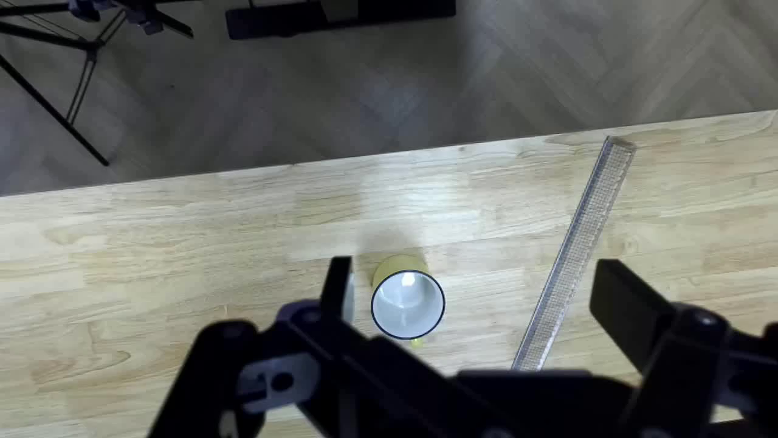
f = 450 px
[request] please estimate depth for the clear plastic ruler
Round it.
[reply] The depth is 64 cm.
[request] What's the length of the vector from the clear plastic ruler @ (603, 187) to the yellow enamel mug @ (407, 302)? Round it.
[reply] That's roughly 33 cm.
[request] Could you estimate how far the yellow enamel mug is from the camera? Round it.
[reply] Looks like 66 cm.
